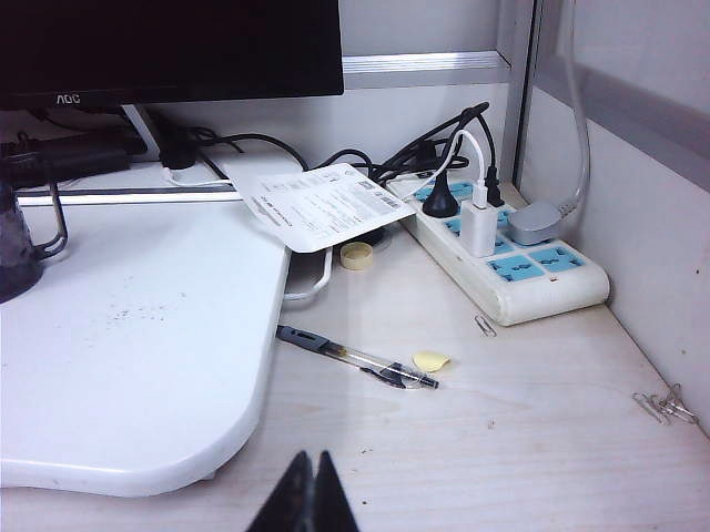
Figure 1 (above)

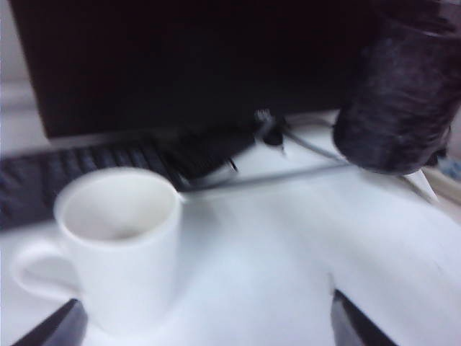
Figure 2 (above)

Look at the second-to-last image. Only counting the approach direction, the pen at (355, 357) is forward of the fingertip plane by 0.22 m.
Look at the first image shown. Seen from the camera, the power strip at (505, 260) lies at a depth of 0.42 m.
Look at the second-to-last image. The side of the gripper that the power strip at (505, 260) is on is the right.
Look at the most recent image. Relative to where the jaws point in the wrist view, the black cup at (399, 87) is 0.03 m up.
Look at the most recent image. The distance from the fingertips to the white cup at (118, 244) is 0.14 m.
